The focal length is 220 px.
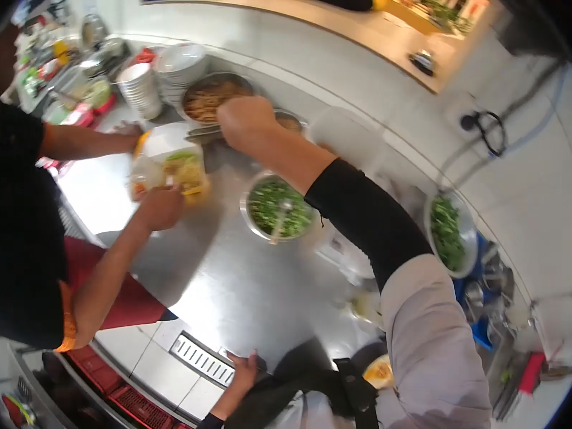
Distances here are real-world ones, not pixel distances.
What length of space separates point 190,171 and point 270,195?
21.3 cm

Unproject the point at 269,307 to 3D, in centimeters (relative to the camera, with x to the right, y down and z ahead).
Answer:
(-3.9, 21.9, 48.7)

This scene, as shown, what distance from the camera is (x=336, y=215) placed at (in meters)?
0.267

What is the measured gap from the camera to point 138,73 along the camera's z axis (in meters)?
0.415

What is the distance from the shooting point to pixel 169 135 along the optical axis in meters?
0.534

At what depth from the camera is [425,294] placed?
0.173 meters

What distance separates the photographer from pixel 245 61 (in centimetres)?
50.8

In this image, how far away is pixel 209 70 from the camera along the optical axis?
0.533 meters

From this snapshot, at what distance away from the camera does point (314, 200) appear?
0.268 meters

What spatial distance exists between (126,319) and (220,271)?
1.392 feet

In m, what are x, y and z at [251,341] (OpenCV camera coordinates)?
(-0.080, 0.303, 0.455)

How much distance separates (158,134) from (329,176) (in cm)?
53.6

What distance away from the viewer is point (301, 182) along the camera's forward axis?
25.4cm

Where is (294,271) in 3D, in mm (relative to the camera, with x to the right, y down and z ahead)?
(22, 139, 530)

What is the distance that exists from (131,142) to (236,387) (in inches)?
27.82

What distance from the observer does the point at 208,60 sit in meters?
0.499
